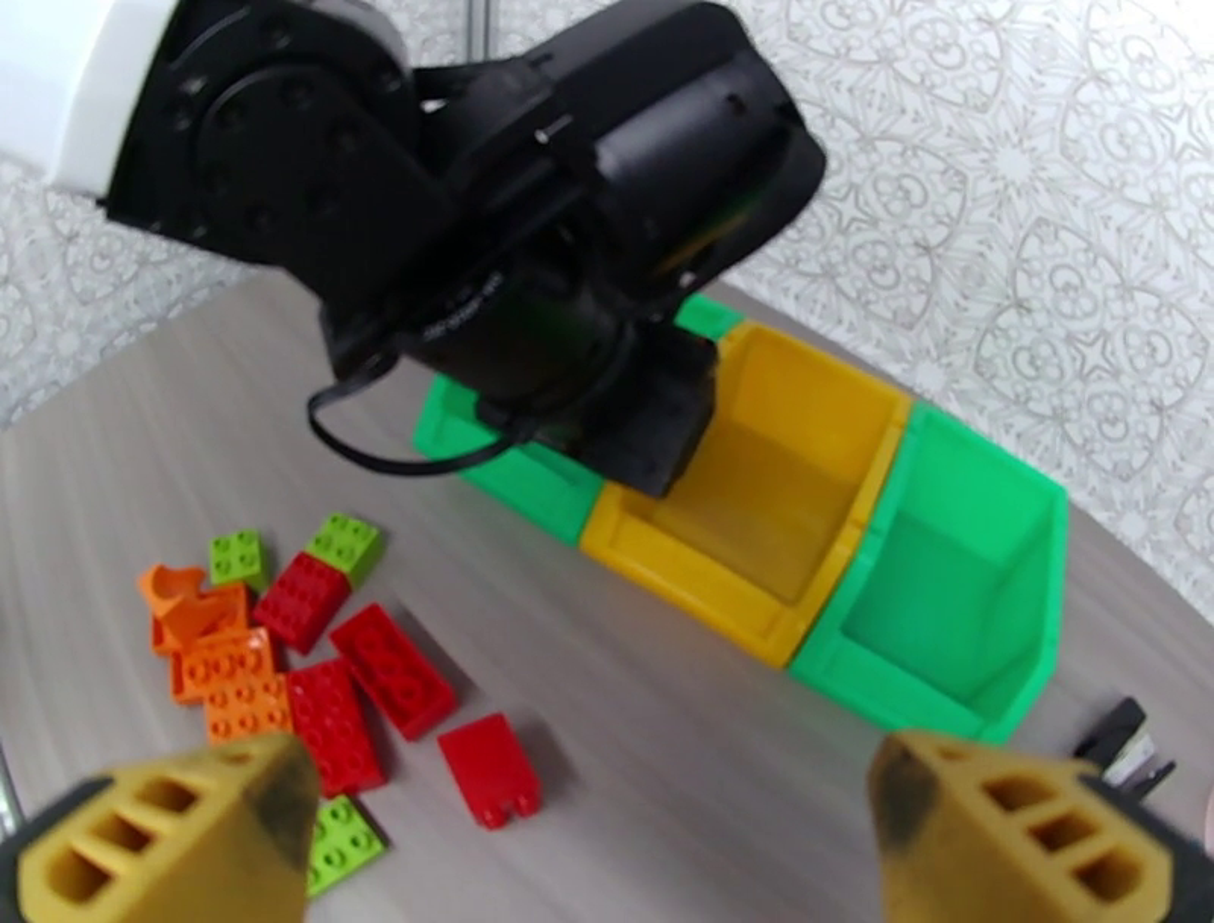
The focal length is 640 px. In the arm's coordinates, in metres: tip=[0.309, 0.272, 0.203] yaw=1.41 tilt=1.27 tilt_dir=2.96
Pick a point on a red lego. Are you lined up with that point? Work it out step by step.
Red lego: at (489, 771)
Spot straight below the gripper: (583, 897)
Error right in the picture ≈ -0.041 m
Error up in the picture ≈ 0.051 m
Picture right, in the arm's axes = (cos(yaw), sin(yaw)) = (cos(1.41), sin(1.41)) = (0.160, 0.987)
Picture up, in the arm's axes = (-sin(yaw), cos(yaw)) = (-0.987, 0.160)
Move = error right × picture right + error up × picture up = -0.041 × (0.160, 0.987) + 0.051 × (-0.987, 0.160) = (-0.057, -0.032) m
Goal = tip + move = (0.309, 0.272) + (-0.057, -0.032) = (0.252, 0.240) m
Length of the move = √((-0.057)² + (-0.032)²) = 0.065 m
Lined up (within 0.02 m)? 0.065 ≥ 0.02, so no
